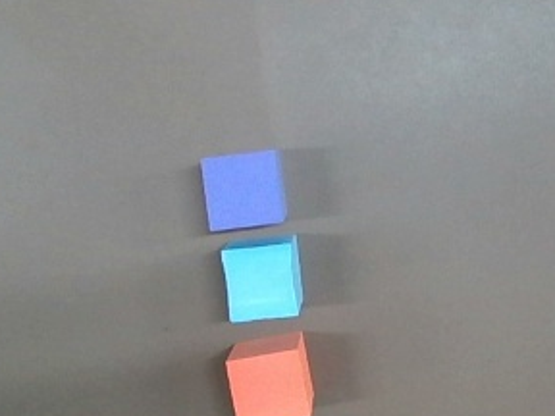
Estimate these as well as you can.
Along the camera's viewing axis, the orange block seen at (270, 370) is 622 millimetres out.
To fit around the sky-blue block seen at (261, 266), the fingers should spread 60 millimetres.
In the real scene, the orange block seen at (270, 370) and the sky-blue block seen at (261, 266) are separated by 88 millimetres, point to point.
In this image, the depth of the sky-blue block seen at (261, 266) is roughly 615 millimetres.
